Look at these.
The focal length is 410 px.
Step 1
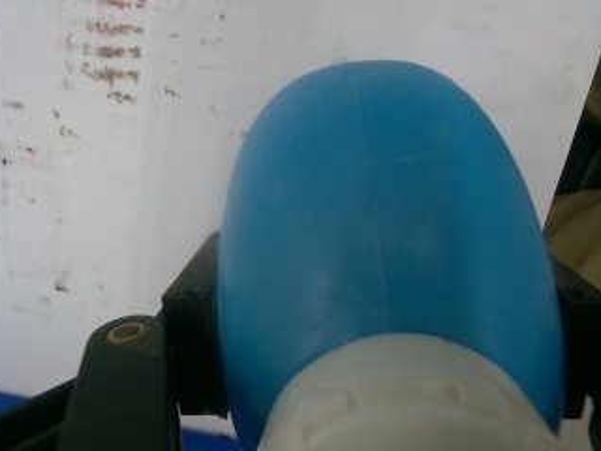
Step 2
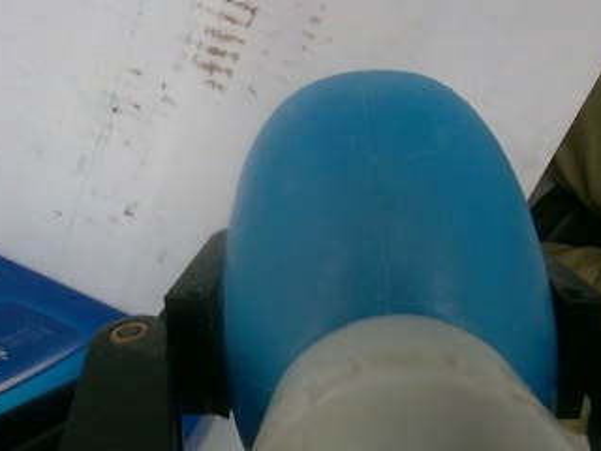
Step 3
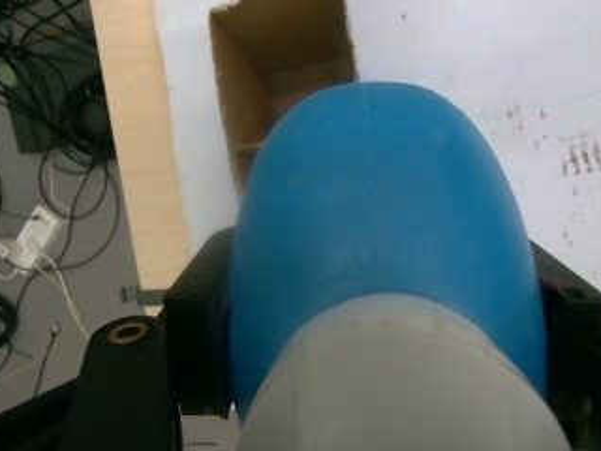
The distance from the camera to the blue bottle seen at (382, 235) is 7.2 centimetres.
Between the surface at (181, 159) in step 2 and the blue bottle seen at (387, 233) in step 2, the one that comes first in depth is the blue bottle seen at (387, 233) in step 2.
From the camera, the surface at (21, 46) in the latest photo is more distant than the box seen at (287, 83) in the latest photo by 81.6 centimetres.
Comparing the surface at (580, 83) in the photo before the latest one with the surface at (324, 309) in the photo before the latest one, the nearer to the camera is the surface at (324, 309) in the photo before the latest one.
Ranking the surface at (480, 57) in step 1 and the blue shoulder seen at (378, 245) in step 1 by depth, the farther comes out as the surface at (480, 57) in step 1.
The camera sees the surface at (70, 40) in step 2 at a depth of 30.1 centimetres.
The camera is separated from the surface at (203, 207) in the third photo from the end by 22.5 centimetres.
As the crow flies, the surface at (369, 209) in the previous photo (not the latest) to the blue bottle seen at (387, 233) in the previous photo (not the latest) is 0.6 centimetres.
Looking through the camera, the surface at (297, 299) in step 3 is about 7.2 centimetres away.
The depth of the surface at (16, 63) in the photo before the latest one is 31.0 centimetres.
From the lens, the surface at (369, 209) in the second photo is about 7.4 centimetres away.
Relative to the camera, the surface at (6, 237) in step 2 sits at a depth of 33.9 centimetres.
